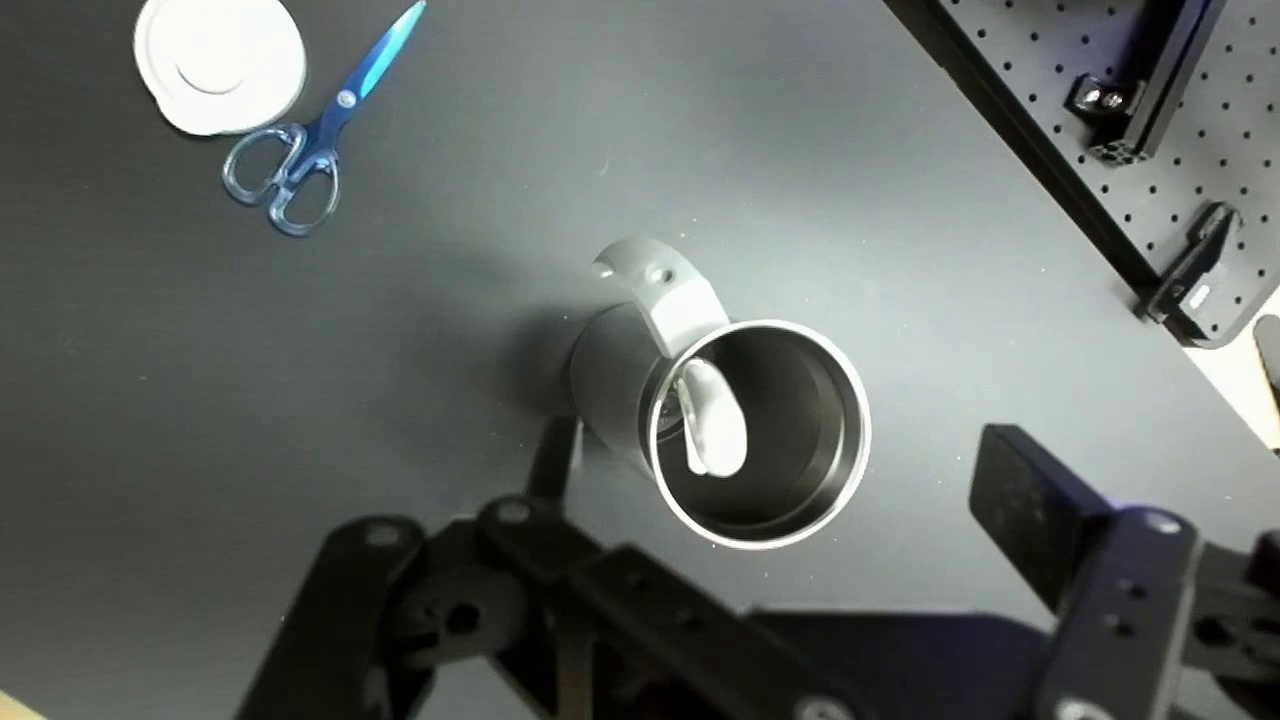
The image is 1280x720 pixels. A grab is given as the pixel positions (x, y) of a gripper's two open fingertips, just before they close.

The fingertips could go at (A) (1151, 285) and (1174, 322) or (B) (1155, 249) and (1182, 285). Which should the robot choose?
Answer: A

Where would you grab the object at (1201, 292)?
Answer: [[1178, 233], [1196, 331]]

